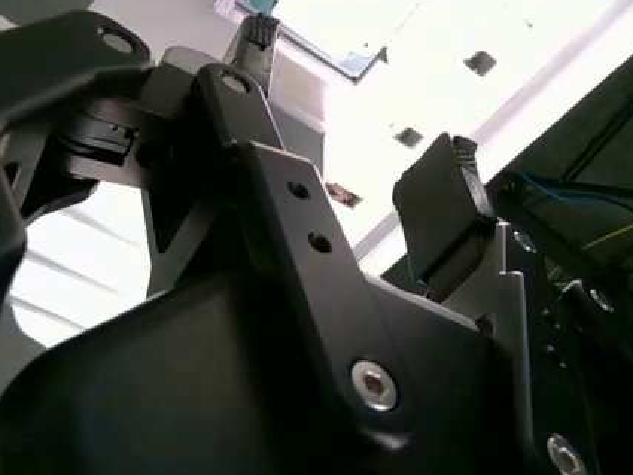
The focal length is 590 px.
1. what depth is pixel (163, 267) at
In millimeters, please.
111 millimeters.
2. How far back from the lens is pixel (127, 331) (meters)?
0.068 meters.
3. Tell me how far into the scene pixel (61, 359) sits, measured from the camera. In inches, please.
2.5 inches.
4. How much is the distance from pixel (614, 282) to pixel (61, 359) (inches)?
62.3 inches.
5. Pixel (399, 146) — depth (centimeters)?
24.4 centimeters.
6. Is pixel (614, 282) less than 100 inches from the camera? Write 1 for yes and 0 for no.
1
